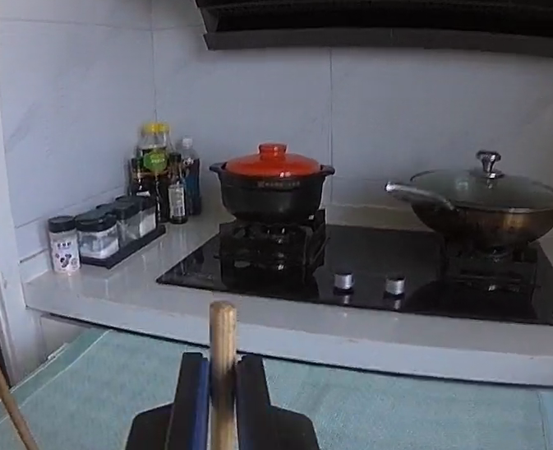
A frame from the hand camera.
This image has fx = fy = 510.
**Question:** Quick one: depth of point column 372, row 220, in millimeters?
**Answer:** It's roughly 1235 mm from the lens.

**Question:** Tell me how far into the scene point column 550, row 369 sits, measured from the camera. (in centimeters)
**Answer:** Depth: 62.7 cm.

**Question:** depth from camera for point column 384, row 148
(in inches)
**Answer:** The camera is 46.9 in from point column 384, row 148.

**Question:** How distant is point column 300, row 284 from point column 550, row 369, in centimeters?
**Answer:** They're about 44.7 cm apart.

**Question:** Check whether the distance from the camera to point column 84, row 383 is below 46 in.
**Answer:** yes

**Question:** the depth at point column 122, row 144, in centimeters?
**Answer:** 118.0 cm from the camera.

